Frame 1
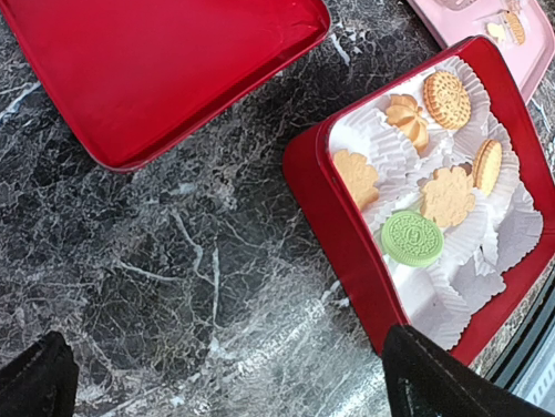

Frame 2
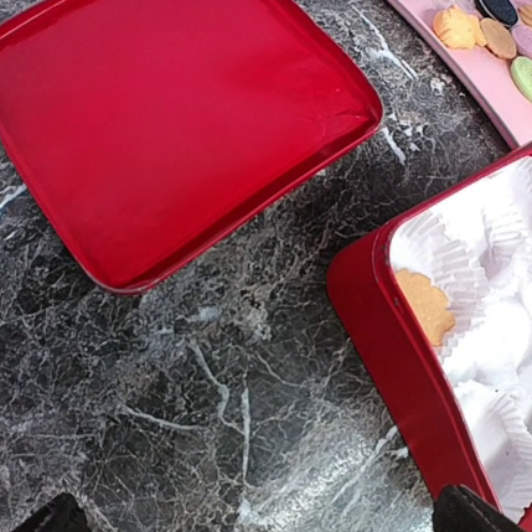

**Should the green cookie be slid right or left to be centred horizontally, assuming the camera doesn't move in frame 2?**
left

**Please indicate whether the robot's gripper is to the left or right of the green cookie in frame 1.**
left

